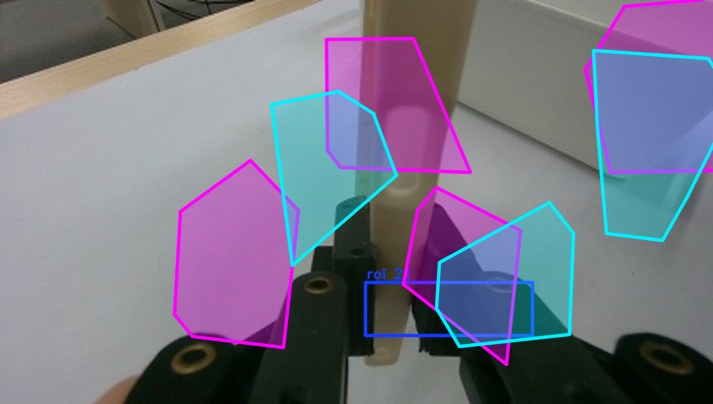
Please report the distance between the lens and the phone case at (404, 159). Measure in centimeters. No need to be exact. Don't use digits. seven centimetres
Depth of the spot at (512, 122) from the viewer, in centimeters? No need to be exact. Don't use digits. twenty-nine centimetres
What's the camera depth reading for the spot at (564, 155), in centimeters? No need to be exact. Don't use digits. twenty-eight centimetres
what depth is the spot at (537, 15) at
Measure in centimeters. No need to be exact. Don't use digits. twenty-three centimetres
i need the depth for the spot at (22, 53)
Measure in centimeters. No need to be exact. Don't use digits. one hundred forty-eight centimetres
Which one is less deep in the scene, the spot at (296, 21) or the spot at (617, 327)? the spot at (617, 327)
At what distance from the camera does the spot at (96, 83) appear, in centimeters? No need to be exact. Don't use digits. thirty-one centimetres
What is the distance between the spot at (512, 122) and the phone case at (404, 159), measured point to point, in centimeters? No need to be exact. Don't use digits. twenty-five centimetres
